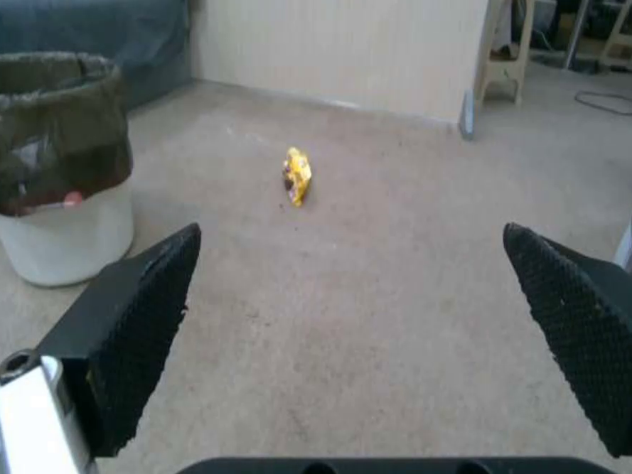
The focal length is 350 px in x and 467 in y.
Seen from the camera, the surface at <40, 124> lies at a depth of 49.4 cm.
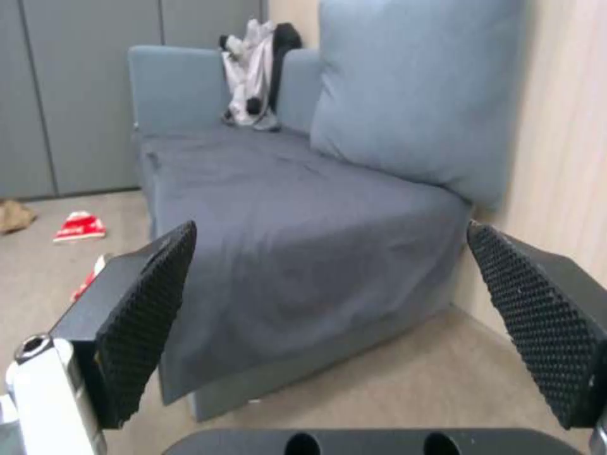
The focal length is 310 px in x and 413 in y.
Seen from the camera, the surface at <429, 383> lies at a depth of 71.9 cm.
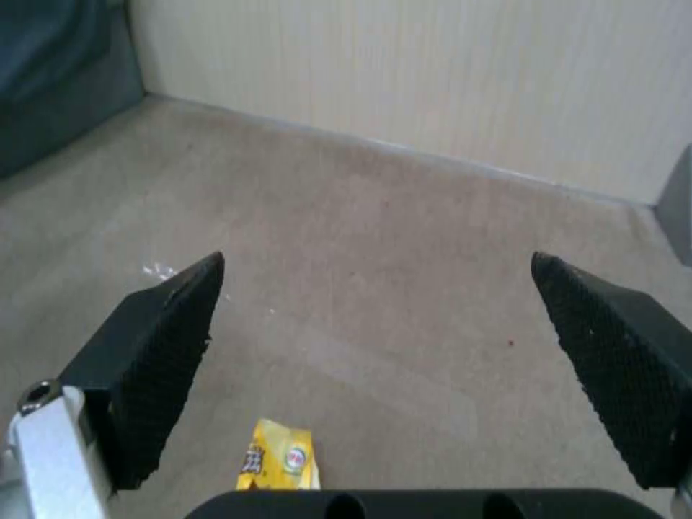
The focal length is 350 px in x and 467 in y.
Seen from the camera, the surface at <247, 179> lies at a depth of 70.4 cm.
